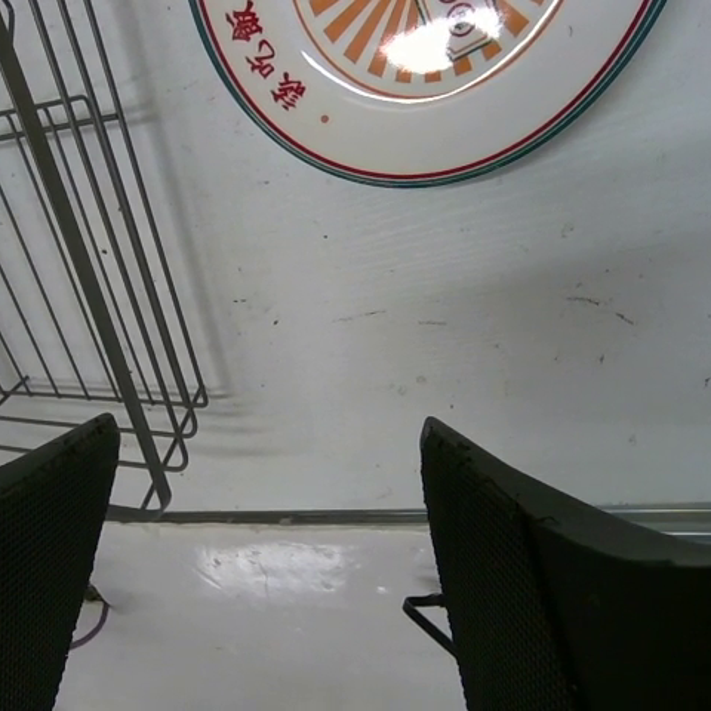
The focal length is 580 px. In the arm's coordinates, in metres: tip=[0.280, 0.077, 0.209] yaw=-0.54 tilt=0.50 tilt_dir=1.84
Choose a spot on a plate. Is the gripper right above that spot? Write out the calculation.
Plate: at (385, 92)
Spot straight below the gripper: (418, 213)
Offset right in the image ≈ -0.021 m
Offset up in the image ≈ 0.060 m
Image right, in the arm's axes = (cos(yaw), sin(yaw)) = (cos(-0.54), sin(-0.54)) = (0.858, -0.514)
Image up, in the arm's axes = (-sin(yaw), cos(yaw)) = (0.514, 0.858)
Move = offset right * image right + offset up * image up = -0.021 * (0.858, -0.514) + 0.060 * (0.514, 0.858) = (0.013, 0.062) m
Goal = tip + move = (0.280, 0.077) + (0.013, 0.062) = (0.293, 0.139) m
Distance to move = sqrt(0.013^2 + 0.062^2) = 0.063 m
Lined up (within 0.02 m)? 0.063 >= 0.02, so no
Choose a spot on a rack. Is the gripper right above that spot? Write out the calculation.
Rack: at (0, 307)
Spot straight below the gripper: (418, 213)
Offset right in the image ≈ -0.321 m
Offset up in the image ≈ -0.113 m
Image right, in the arm's axes = (cos(yaw), sin(yaw)) = (cos(-0.54), sin(-0.54)) = (0.858, -0.514)
Image up, in the arm's axes = (-sin(yaw), cos(yaw)) = (0.514, 0.858)
Move = offset right * image right + offset up * image up = -0.321 * (0.858, -0.514) + (-0.113) * (0.514, 0.858) = (-0.334, 0.068) m
Goal = tip + move = (0.280, 0.077) + (-0.334, 0.068) = (-0.054, 0.145) m
Distance to move = sqrt((-0.334)^2 + 0.068^2) = 0.341 m
Lined up (within 0.02 m)? 0.341 >= 0.02, so no
